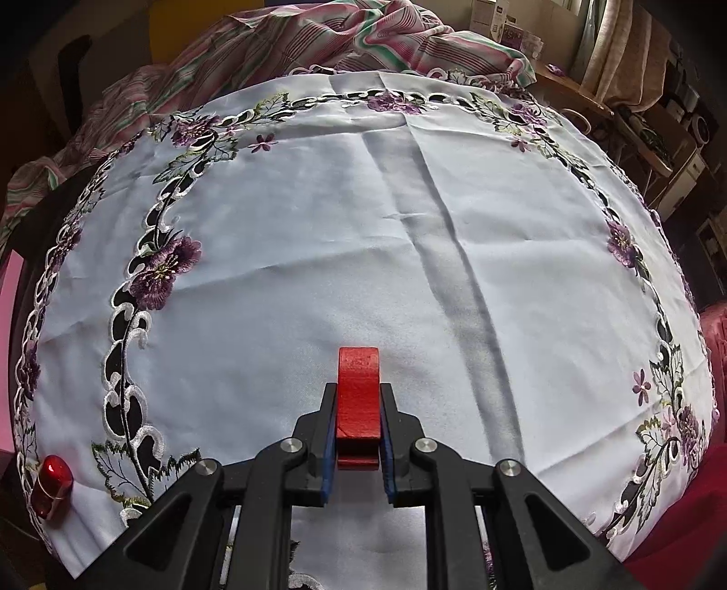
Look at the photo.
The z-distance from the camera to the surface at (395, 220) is 17.2 centimetres.
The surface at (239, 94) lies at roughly 25.9 centimetres from the camera.
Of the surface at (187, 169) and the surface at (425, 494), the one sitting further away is the surface at (187, 169).
